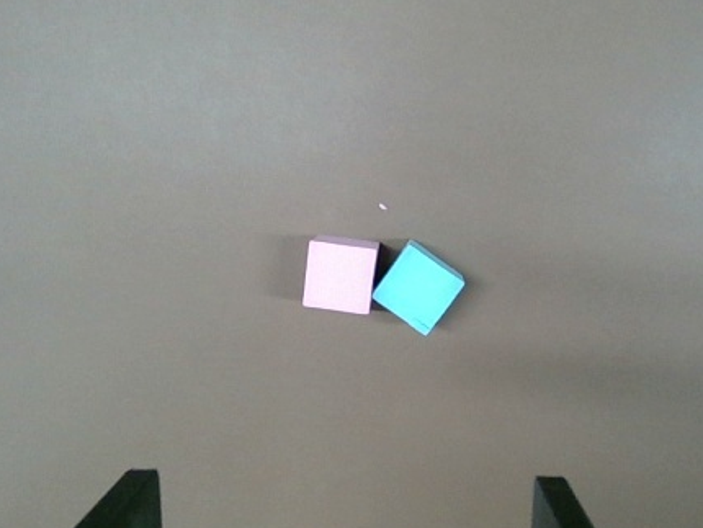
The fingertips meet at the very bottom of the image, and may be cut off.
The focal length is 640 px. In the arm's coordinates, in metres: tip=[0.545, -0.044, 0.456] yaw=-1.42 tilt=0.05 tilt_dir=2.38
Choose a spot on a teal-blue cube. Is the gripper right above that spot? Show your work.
Teal-blue cube: pixel (420, 286)
Spot straight below the gripper: (395, 284)
Error right in the picture ≈ 0.022 m
Error up in the picture ≈ -0.002 m
Picture right, in the arm's axes = (cos(yaw), sin(yaw)) = (cos(-1.42), sin(-1.42)) = (0.150, -0.989)
Picture up, in the arm's axes = (-sin(yaw), cos(yaw)) = (0.989, 0.150)
Move = error right · picture right + error up · picture up = 0.022 · (0.150, -0.989) + (-0.002) · (0.989, 0.150) = (0.001, -0.022) m
Target = tip + move = (0.545, -0.044) + (0.001, -0.022) = (0.546, -0.066) m
Distance to move = √(0.001² + (-0.022)²) = 0.022 m
Lined up (within 0.02 m)? 0.022 ≥ 0.02, so no
